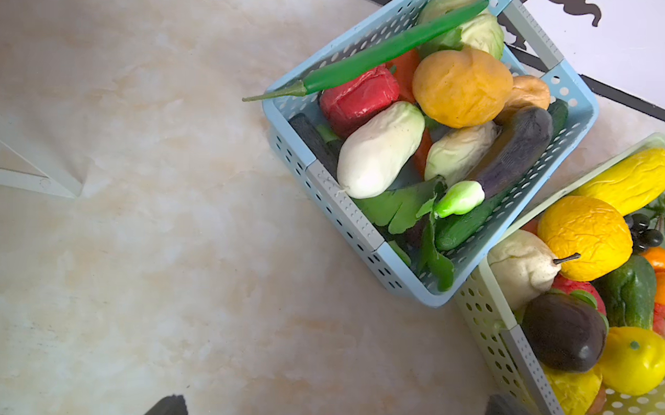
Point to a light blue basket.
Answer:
(297, 158)

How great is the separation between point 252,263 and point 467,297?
0.204 metres

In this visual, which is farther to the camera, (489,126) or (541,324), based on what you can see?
(489,126)

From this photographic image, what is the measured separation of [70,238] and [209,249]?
10.9 cm

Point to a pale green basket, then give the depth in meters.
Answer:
(486,321), 0.316 meters

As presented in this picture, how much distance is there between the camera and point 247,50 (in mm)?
370

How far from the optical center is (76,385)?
0.871ft

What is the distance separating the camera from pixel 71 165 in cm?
30.1

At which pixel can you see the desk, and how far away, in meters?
(97, 245), 0.292 meters

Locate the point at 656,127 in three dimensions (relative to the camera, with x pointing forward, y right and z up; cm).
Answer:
(51.7, 47.9, 10.9)

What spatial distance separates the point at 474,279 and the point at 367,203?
112 millimetres

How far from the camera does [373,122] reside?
1.022ft

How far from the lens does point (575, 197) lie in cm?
32.4

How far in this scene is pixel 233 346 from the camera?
0.300 meters

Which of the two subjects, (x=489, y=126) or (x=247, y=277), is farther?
(x=489, y=126)

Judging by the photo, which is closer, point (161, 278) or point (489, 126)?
point (161, 278)

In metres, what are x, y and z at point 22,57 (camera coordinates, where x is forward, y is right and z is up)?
(0.311, -0.273, 0.123)

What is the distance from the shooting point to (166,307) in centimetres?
29.4

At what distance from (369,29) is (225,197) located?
19.5 centimetres

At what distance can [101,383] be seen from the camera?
27.0cm
